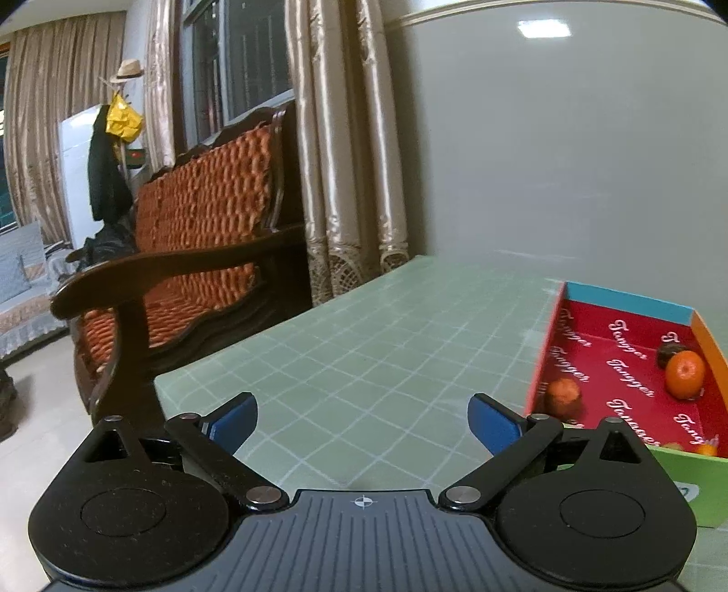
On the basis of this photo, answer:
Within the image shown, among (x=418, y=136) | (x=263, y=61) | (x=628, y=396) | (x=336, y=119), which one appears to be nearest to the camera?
(x=628, y=396)

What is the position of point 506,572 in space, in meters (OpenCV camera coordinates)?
(0.023, 0.041, 0.038)

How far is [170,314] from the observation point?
91.8 cm

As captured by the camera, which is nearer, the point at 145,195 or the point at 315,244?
the point at 315,244

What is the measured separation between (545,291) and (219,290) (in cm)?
83.3

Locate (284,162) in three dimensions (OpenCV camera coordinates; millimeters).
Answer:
(-187, -357, 736)

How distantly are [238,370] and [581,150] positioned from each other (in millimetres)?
613

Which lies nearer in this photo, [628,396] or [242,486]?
[242,486]

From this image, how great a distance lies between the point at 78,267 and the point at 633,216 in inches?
89.62

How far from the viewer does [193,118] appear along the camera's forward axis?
4.888 ft

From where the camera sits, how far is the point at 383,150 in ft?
2.034

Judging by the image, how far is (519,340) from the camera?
0.334m

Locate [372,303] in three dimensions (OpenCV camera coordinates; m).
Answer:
(0.013, -0.015, 0.459)

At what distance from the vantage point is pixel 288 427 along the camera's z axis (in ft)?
0.792

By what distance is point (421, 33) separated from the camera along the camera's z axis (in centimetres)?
53.4

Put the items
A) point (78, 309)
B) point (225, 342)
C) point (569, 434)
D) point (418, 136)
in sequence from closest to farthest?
point (569, 434) < point (78, 309) < point (418, 136) < point (225, 342)

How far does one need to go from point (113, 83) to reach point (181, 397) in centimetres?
240.6

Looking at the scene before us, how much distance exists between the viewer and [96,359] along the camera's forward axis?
0.570 meters

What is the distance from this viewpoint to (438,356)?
32.0 centimetres

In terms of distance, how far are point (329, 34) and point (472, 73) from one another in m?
0.295

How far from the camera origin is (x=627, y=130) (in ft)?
1.220

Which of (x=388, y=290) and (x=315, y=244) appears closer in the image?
(x=388, y=290)

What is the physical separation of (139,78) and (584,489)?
8.483 ft
